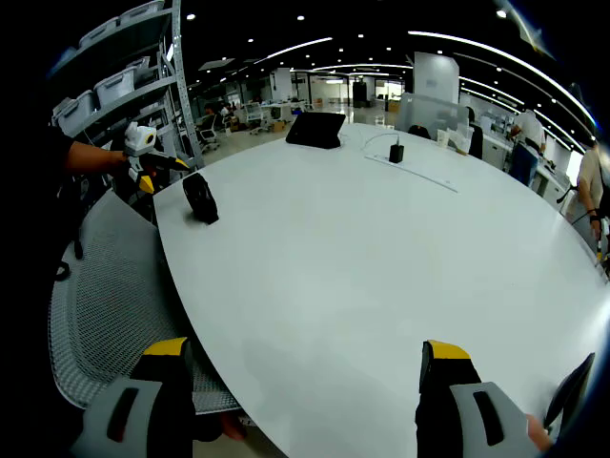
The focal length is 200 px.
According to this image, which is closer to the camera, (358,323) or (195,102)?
(358,323)

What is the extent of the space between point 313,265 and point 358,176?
288 millimetres

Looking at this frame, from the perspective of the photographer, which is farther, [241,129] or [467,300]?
[241,129]

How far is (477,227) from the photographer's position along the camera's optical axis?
294 millimetres

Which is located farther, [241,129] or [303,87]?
[303,87]

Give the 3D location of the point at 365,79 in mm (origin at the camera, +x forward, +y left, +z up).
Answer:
(4278, -1712, 4742)

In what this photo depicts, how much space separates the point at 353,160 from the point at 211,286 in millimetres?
487

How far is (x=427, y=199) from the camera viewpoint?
0.367 meters

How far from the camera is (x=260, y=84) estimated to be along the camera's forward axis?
435.0 cm

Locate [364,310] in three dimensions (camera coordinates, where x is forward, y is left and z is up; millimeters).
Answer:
(208, -64, -76)

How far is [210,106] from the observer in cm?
391.8

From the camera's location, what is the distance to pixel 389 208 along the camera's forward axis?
13.74 inches

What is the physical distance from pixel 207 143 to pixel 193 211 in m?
3.813

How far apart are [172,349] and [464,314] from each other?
0.941 ft

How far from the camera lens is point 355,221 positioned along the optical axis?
1.065ft

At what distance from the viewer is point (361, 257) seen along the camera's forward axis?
10.52 inches

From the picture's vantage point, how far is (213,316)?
211mm

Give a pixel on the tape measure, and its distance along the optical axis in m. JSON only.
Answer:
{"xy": [201, 197], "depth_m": 0.345}
